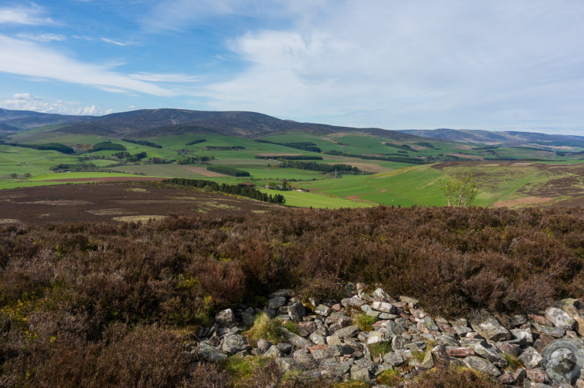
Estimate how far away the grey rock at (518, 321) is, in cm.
562.1
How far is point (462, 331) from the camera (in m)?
5.387
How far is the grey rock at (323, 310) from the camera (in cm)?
617.6
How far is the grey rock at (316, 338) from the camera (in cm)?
525.4
